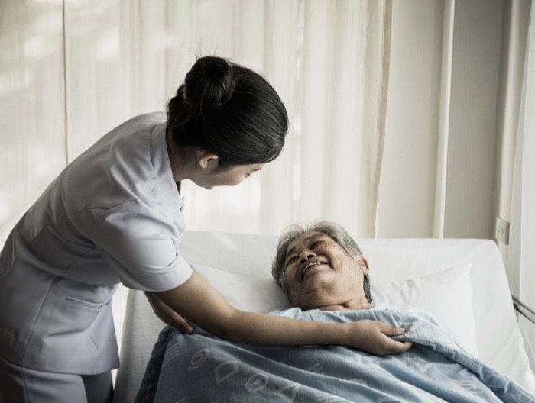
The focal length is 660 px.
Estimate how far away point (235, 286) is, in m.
2.13
